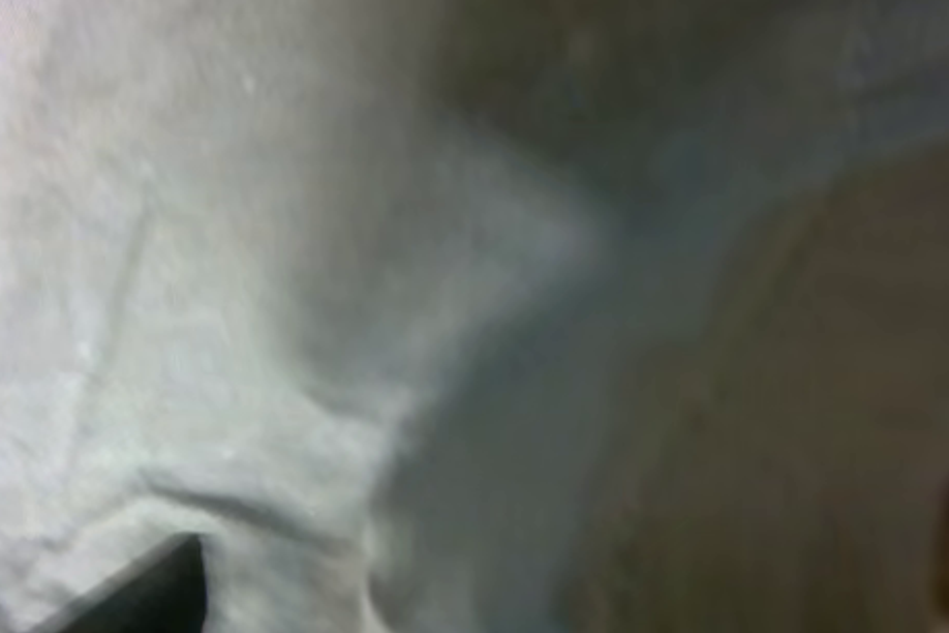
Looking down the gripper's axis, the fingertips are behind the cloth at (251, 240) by 31 millimeters.
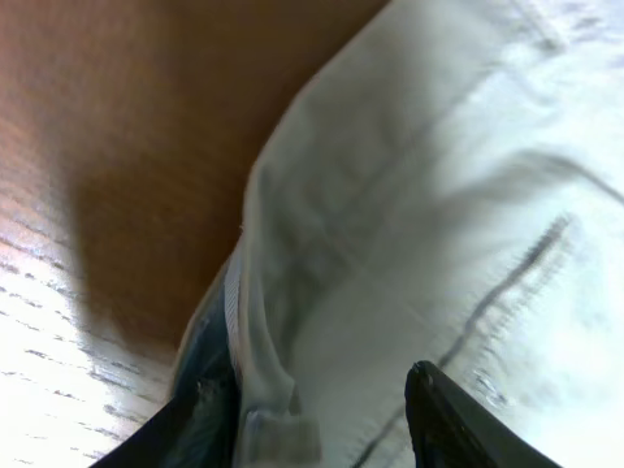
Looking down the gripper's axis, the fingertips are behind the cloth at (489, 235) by 74 millimeters.
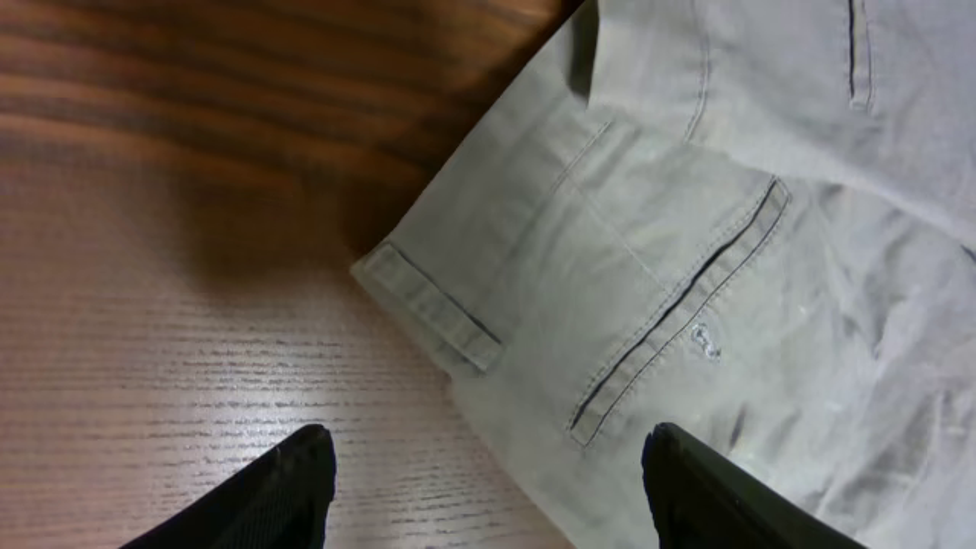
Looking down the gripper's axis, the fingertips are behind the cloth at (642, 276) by 114 millimeters.
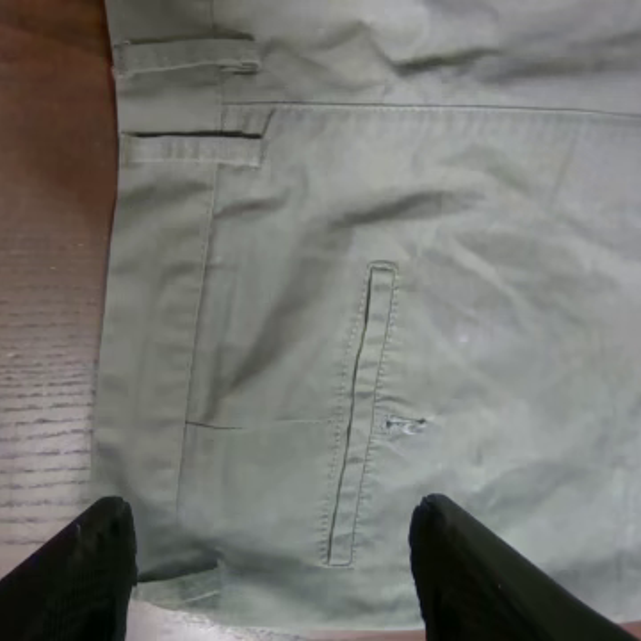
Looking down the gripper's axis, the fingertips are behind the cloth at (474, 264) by 173 millimeters.
